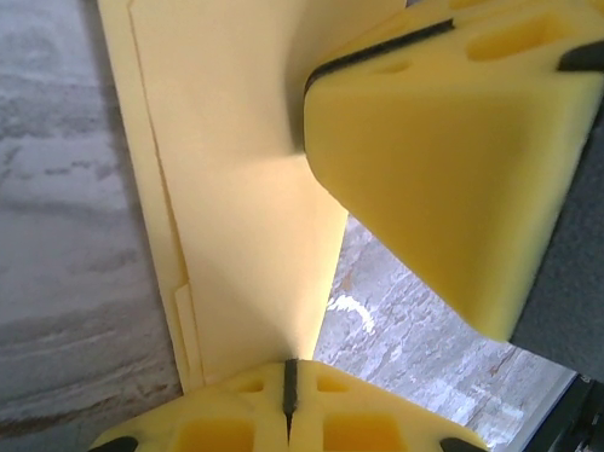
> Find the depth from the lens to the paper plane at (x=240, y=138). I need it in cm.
It's 6.7 centimetres away.
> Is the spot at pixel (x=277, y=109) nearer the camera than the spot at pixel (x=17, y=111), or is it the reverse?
The spot at pixel (x=17, y=111) is in front.
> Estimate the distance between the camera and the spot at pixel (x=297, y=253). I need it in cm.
The camera is 8.4 centimetres from the spot at pixel (x=297, y=253).
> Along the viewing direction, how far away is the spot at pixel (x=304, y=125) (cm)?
About 7.3 centimetres from the camera.
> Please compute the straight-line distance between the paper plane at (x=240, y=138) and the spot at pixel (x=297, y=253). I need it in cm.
Straight line: 2.5 centimetres.
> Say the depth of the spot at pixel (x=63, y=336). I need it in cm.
I'd say 5.9 centimetres.
